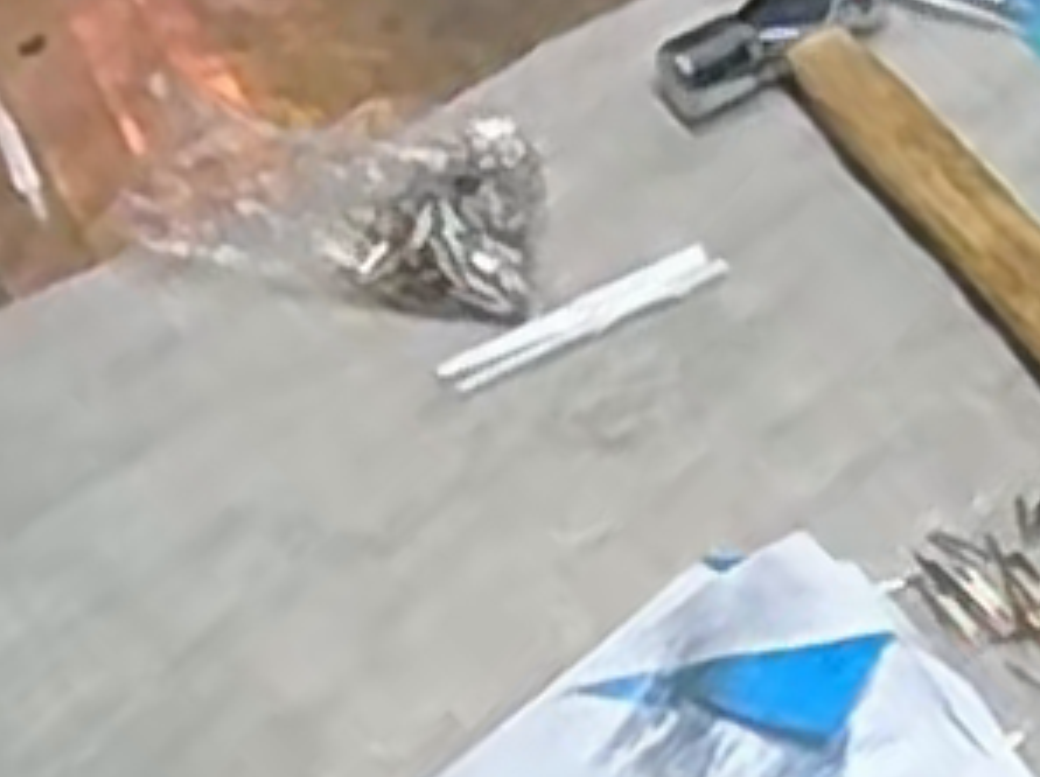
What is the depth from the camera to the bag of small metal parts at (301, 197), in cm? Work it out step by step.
Edge pixels: (109, 219), (537, 283)
Real size parallel to the image plane ≈ 10.4 cm
Size in pixels = sqrt((537 - 109)^2 + (283 - 219)^2) = 433 px
Focal length ≈ 2220 px
Distance from the camera = focal length * real size / size in pixels = 2220 * 10.4 / 433 = 53.3 cm
